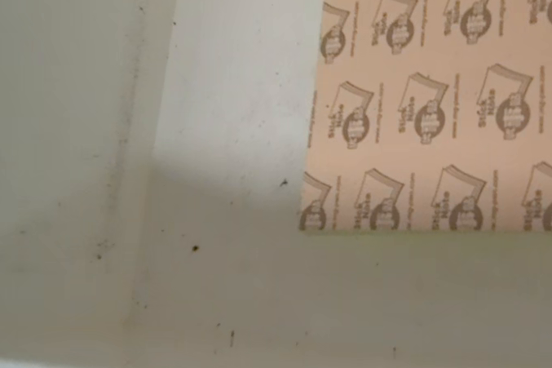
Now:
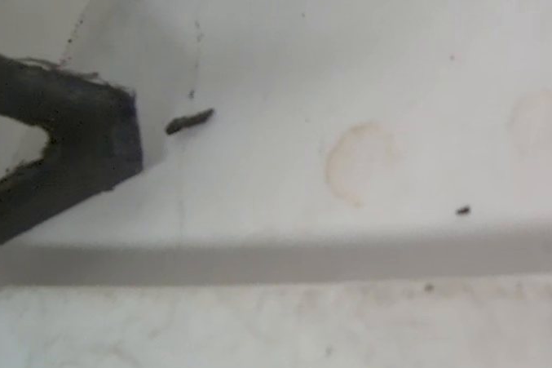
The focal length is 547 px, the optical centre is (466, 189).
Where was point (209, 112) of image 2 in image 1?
moved
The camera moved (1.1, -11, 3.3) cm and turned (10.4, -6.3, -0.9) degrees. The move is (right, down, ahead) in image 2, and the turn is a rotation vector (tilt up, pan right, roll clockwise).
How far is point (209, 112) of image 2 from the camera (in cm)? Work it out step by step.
Match in image 1: it moved, so can't triangulate
Depth ≈ 11.7 cm
